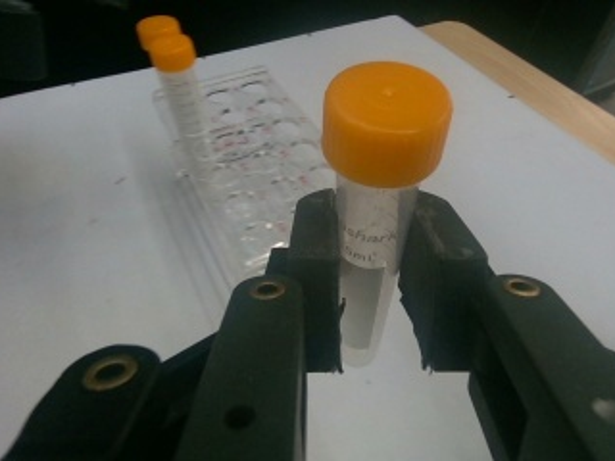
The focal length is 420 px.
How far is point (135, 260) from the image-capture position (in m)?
0.279

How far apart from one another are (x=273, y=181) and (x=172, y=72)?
7.5 cm

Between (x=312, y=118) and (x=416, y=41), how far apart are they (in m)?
0.193

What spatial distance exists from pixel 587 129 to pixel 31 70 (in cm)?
45.7

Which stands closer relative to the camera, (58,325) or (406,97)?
(406,97)

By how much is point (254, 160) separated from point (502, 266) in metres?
0.176

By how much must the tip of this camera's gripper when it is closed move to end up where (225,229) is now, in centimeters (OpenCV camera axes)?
(-5.6, -0.7, 9.3)

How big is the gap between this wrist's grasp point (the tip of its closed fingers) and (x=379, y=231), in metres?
0.037

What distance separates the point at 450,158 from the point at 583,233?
11.5cm

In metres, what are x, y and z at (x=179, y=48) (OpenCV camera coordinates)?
(-0.062, -0.090, 0.211)

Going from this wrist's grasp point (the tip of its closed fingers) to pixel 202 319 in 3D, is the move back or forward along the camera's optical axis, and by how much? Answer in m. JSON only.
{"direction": "forward", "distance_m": 0.139}

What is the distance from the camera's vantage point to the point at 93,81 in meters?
0.412

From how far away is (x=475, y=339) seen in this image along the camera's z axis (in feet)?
0.248

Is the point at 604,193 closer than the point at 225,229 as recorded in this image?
No

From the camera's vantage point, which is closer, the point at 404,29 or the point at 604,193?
the point at 604,193

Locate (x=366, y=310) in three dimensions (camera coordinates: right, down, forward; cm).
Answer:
(1.5, 2.0, 10.4)

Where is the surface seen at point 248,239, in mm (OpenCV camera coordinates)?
(-27, 4, 199)

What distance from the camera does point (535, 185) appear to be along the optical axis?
1.051 feet

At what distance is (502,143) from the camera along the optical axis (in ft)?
1.162

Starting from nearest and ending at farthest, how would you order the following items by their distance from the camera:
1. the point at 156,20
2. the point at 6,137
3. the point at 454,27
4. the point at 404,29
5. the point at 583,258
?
the point at 156,20, the point at 583,258, the point at 6,137, the point at 404,29, the point at 454,27

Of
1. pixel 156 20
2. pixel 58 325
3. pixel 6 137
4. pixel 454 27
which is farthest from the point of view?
pixel 454 27

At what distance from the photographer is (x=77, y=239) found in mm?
289

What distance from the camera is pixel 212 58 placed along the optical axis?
0.443m

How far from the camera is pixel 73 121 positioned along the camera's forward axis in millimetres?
371

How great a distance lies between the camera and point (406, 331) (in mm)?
243

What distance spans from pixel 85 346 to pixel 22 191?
14.7cm

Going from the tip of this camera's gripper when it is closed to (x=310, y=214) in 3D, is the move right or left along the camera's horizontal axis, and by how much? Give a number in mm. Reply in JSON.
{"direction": "left", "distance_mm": 17}
